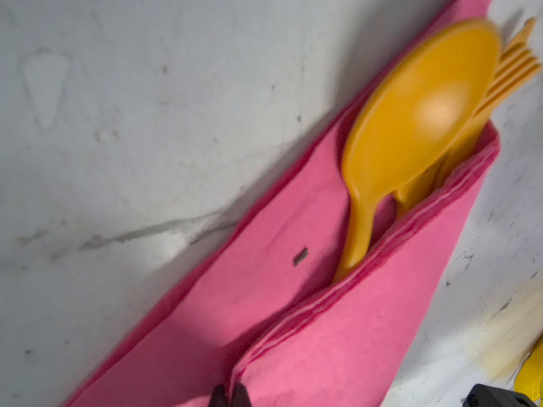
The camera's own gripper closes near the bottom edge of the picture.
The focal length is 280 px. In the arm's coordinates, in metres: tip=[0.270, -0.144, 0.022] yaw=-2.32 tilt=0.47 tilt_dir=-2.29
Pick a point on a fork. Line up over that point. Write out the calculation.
Fork: pixel (518, 64)
Spot straight below the gripper: (215, 379)
Error right in the picture ≈ 0.101 m
Error up in the picture ≈ 0.095 m
Picture right, in the arm's axes = (cos(yaw), sin(yaw)) = (cos(-2.32), sin(-2.32)) = (-0.681, -0.732)
Picture up, in the arm's axes = (-sin(yaw), cos(yaw)) = (0.732, -0.681)
Move = error right × picture right + error up × picture up = 0.101 × (-0.681, -0.732) + 0.095 × (0.732, -0.681) = (0.001, -0.139) m
Target = tip + move = (0.270, -0.144) + (0.001, -0.139) = (0.271, -0.283) m
Length of the move = √(0.001² + (-0.139)²) = 0.139 m
Lined up to begin with (within 0.02 m)? 0.139 ≥ 0.02, so no
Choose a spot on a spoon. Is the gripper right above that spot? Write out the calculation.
Spoon: pixel (420, 119)
Spot straight below the gripper: (215, 379)
Error right in the picture ≈ 0.055 m
Error up in the picture ≈ 0.081 m
Picture right, in the arm's axes = (cos(yaw), sin(yaw)) = (cos(-2.32), sin(-2.32)) = (-0.681, -0.732)
Picture up, in the arm's axes = (-sin(yaw), cos(yaw)) = (0.732, -0.681)
Move = error right × picture right + error up × picture up = 0.055 × (-0.681, -0.732) + 0.081 × (0.732, -0.681) = (0.022, -0.095) m
Target = tip + move = (0.270, -0.144) + (0.022, -0.095) = (0.292, -0.239) m
Length of the move = √(0.022² + (-0.095)²) = 0.098 m
Lined up (within 0.02 m)? 0.098 ≥ 0.02, so no
